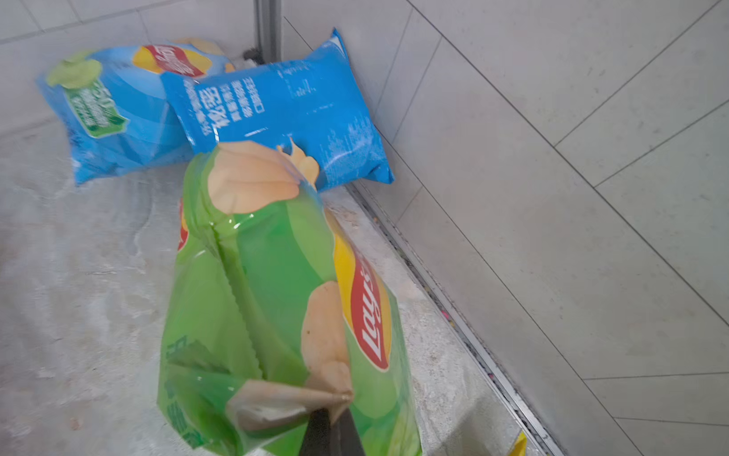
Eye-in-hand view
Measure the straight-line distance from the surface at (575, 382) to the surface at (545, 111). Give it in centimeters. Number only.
23.8
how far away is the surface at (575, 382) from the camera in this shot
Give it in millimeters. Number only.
306
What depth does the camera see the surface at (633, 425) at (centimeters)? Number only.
27.6
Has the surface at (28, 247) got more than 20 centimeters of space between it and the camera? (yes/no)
yes
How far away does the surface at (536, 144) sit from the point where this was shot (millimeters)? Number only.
245
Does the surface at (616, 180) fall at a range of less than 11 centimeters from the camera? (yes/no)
no
